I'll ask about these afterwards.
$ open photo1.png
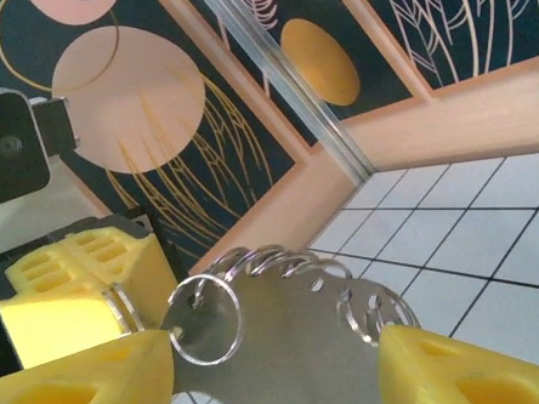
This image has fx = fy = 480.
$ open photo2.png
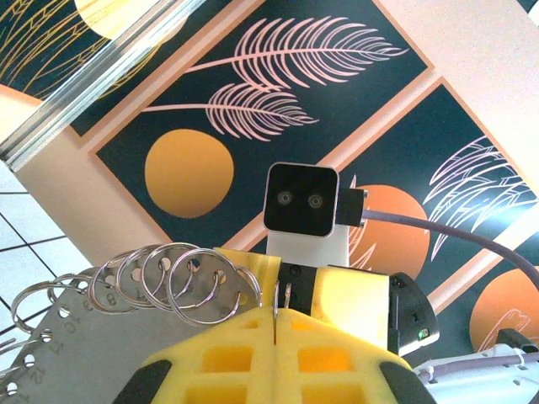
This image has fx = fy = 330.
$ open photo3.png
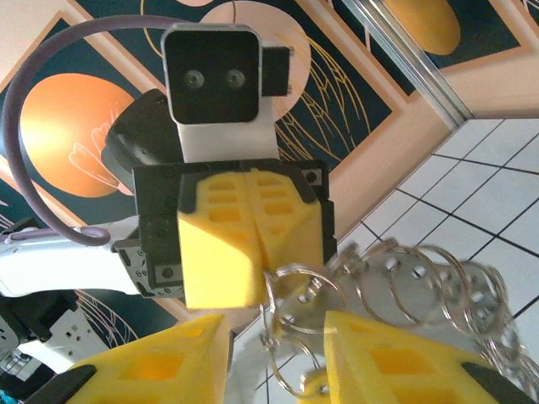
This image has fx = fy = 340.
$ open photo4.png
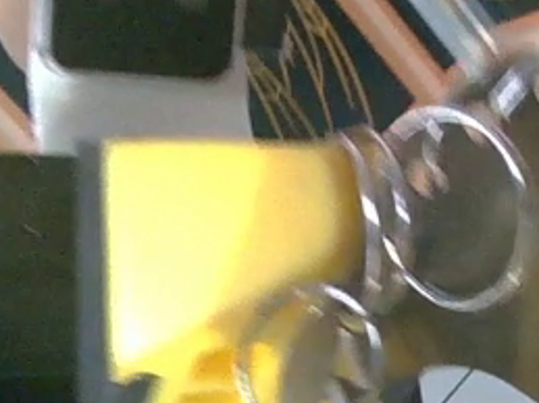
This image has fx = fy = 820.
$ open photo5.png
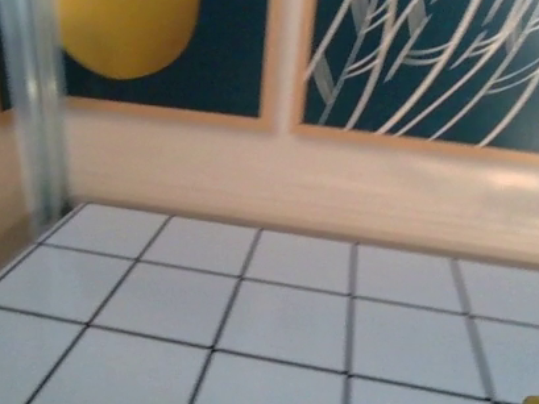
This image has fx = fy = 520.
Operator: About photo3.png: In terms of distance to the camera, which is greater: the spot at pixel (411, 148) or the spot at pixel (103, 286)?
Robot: The spot at pixel (411, 148).
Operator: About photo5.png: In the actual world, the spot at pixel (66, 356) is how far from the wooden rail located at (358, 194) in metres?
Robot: 0.329m.
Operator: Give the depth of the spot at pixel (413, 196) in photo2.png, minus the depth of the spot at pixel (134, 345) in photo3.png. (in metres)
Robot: 0.594m.
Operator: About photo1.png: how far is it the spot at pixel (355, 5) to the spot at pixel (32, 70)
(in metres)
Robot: 0.510m.
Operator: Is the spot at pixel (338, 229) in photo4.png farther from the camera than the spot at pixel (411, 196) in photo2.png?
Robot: No.
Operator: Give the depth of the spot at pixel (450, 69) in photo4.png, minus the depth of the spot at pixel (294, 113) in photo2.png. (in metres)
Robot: 0.222m.
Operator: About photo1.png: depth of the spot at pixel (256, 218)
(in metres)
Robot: 0.884m.
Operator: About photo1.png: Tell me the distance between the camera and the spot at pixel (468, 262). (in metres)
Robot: 0.526m.
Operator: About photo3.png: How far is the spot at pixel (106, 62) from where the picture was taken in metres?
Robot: 0.680m.
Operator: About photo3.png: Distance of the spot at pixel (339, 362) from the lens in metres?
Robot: 0.074m.
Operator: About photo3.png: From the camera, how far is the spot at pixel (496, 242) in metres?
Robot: 0.404m.
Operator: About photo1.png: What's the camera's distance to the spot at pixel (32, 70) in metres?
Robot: 0.744m.
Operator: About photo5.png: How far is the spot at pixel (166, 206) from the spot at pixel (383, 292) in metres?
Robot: 0.266m.
